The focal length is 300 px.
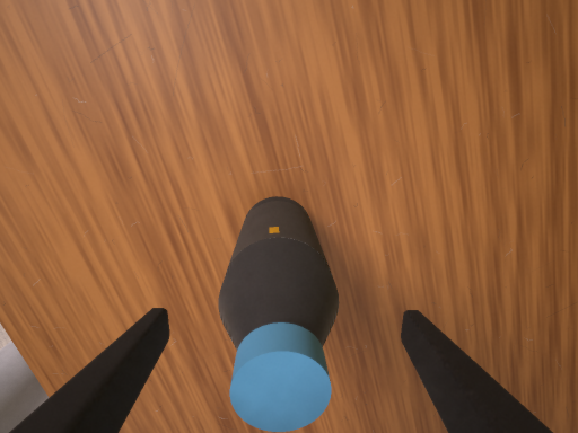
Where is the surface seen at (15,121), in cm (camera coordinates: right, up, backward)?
(-18.6, 6.5, -20.3)

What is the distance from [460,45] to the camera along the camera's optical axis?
0.663ft

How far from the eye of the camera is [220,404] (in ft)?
0.913

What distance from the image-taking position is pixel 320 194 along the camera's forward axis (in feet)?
0.744

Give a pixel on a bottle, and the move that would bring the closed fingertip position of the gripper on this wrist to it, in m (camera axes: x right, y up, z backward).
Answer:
(279,303), offset (-0.002, 0.007, 0.000)

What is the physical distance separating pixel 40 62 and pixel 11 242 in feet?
0.439

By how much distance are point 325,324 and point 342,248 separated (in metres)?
0.130

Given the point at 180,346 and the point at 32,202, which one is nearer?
the point at 32,202

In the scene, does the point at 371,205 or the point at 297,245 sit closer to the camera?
the point at 297,245

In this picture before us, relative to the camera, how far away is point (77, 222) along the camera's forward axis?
22.5cm

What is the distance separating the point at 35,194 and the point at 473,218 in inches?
13.08

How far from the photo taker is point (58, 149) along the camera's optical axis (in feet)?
0.688

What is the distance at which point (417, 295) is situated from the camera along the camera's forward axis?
255mm

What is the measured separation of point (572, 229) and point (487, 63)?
155 mm

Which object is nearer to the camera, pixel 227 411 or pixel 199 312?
pixel 199 312

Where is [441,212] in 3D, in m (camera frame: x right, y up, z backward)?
(0.120, 0.003, -0.235)

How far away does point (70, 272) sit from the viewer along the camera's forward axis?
23.5 cm

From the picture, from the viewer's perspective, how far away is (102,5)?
0.613 feet
